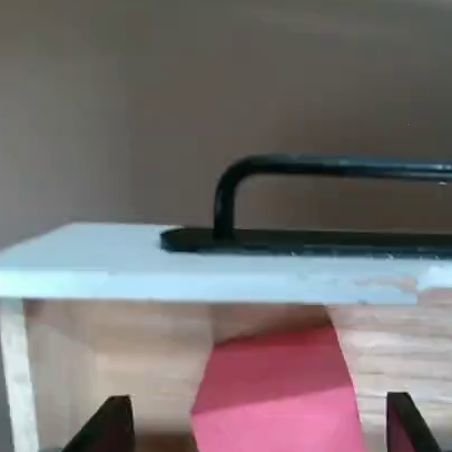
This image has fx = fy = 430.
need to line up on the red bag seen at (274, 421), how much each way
0.4 centimetres right; 0.2 centimetres down.
